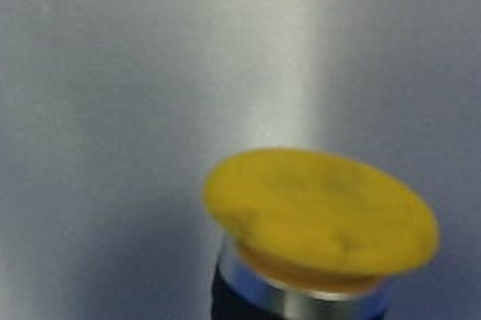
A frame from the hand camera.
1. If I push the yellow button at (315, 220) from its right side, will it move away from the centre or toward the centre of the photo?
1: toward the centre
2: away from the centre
1
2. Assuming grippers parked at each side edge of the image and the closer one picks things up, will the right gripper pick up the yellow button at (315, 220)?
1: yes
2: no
1
